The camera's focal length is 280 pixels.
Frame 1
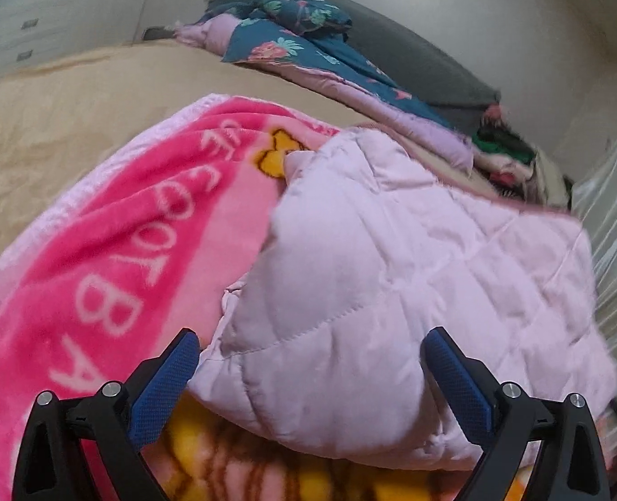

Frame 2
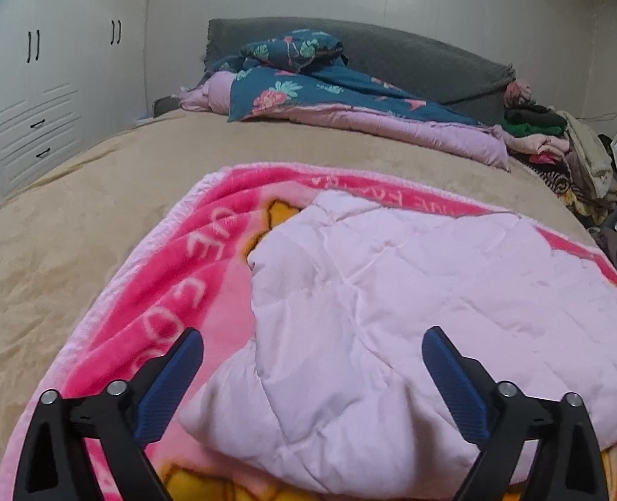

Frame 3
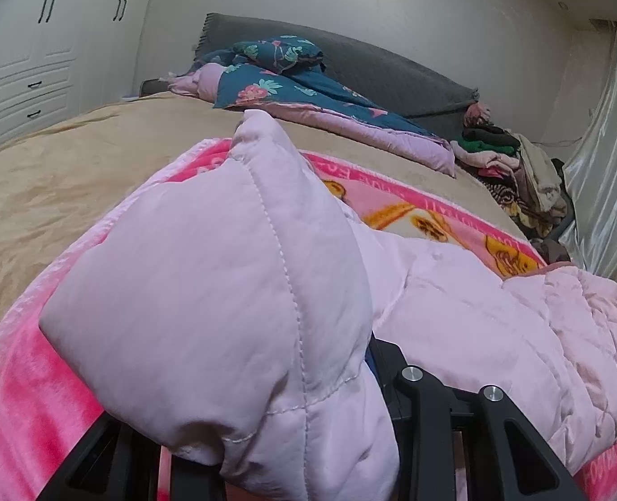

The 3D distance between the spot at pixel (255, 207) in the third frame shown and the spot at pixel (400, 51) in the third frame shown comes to 226.8 cm.
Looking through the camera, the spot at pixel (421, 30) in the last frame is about 148.7 cm away.
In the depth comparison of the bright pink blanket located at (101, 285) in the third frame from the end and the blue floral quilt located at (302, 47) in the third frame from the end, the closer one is the bright pink blanket.
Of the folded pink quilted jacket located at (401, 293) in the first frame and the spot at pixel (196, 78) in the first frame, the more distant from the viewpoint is the spot at pixel (196, 78) in the first frame.
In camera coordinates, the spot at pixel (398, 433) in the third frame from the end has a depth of 8.8 cm.
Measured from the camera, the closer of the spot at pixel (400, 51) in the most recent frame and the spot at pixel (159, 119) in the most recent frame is the spot at pixel (159, 119) in the most recent frame.
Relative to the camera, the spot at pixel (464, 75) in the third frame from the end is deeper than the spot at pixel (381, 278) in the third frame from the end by 133.0 cm.
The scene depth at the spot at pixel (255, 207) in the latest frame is 6.6 cm.
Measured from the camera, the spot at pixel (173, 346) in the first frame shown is 9.1 cm away.
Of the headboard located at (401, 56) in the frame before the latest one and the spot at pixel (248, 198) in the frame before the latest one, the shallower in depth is the spot at pixel (248, 198) in the frame before the latest one.
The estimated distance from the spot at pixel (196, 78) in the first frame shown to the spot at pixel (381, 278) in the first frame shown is 72.6 cm.
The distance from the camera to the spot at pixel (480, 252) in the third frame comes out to 54.0 cm.
